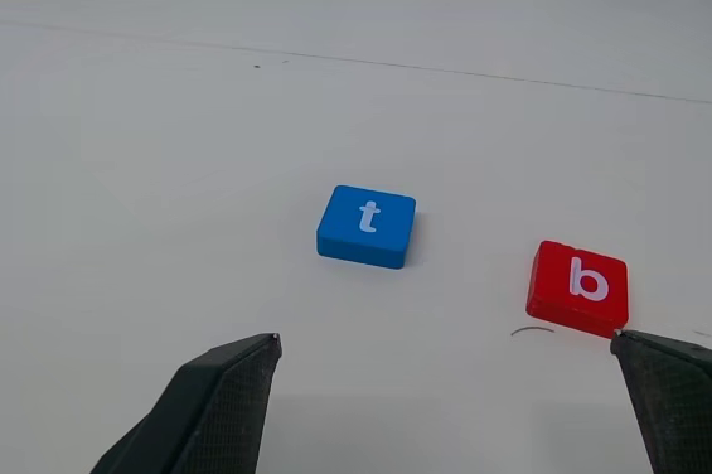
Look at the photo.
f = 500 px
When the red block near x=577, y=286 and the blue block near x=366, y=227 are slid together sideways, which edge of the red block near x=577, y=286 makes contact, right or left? left
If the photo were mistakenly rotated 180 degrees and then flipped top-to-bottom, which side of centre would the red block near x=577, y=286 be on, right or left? left
